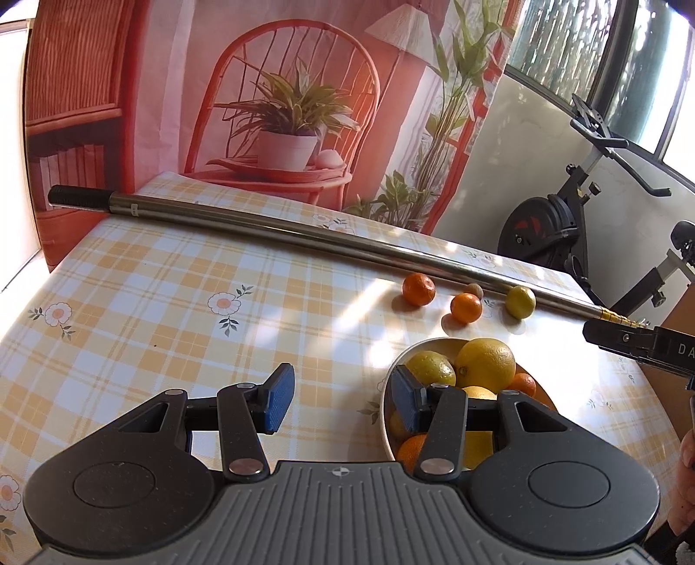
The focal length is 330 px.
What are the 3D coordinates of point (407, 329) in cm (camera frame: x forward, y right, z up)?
(33.5, 6.9, -3.7)

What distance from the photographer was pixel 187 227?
366 millimetres

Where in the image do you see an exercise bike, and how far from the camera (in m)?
(565, 230), 1.043 m

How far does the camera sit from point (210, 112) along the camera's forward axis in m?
0.49

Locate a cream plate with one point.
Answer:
(387, 383)

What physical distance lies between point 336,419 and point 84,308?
0.24 metres

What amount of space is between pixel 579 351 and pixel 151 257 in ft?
1.95

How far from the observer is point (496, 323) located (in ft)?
1.29

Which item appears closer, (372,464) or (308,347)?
(372,464)

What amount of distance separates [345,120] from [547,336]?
599 mm

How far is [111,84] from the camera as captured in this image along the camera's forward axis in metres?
0.33

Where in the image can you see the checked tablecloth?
(174, 313)

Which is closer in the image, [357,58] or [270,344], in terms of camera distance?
[270,344]

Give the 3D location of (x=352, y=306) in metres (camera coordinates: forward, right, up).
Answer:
(0.339, 0.011, -0.013)

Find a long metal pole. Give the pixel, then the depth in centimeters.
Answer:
(304,233), 38.5 centimeters

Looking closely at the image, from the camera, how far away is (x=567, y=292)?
565 millimetres

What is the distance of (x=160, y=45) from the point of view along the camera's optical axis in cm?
33.9

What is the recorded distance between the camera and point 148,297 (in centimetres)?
26.4

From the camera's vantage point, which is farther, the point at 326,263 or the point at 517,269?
the point at 517,269

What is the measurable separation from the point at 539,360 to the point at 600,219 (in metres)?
1.27

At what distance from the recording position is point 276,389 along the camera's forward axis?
0.351 ft
